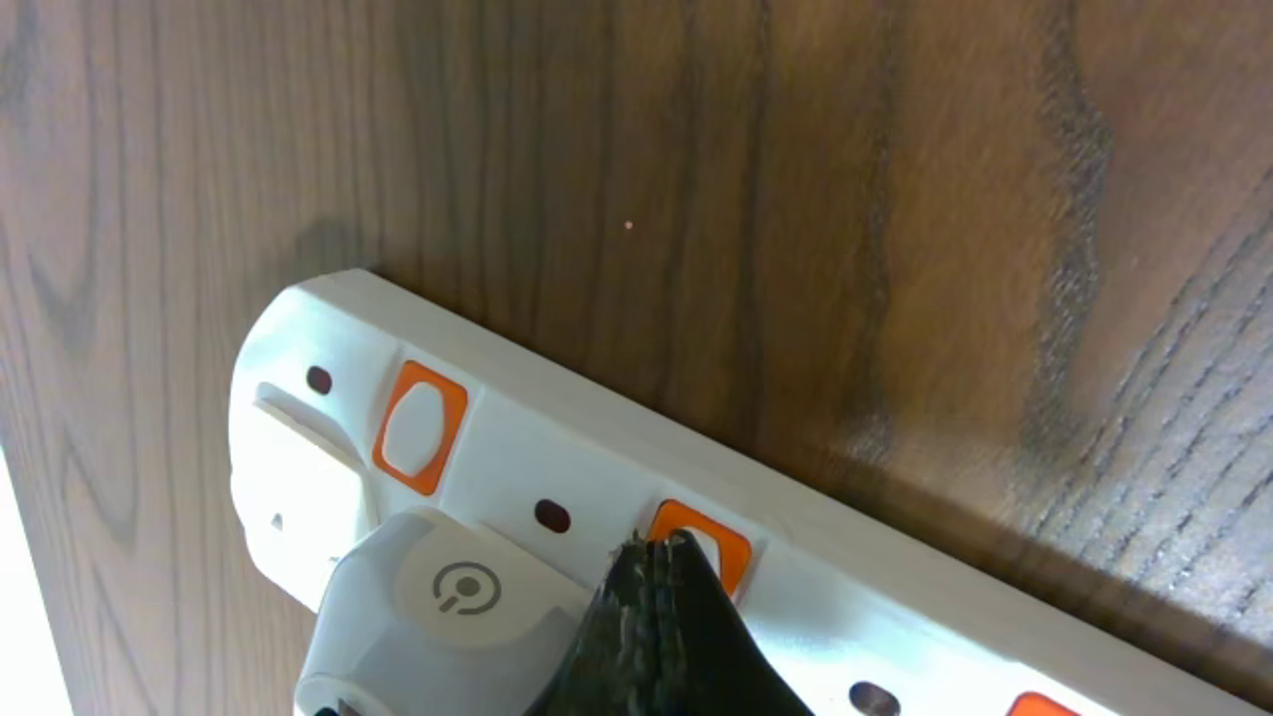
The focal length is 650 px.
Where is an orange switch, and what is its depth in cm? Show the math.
Location: (426, 408)
Opposite edges: (400, 480), (438, 375)
Span in the image = √((438 − 400)² + (480 − 375)²) = 112 px
True span ≈ 2.1 cm
Depth = focal length × true span / span in the image = 650 × 2.1 / 112 = 12.2 cm
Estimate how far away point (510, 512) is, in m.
0.112
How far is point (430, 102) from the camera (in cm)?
12.4
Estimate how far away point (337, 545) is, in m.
0.129
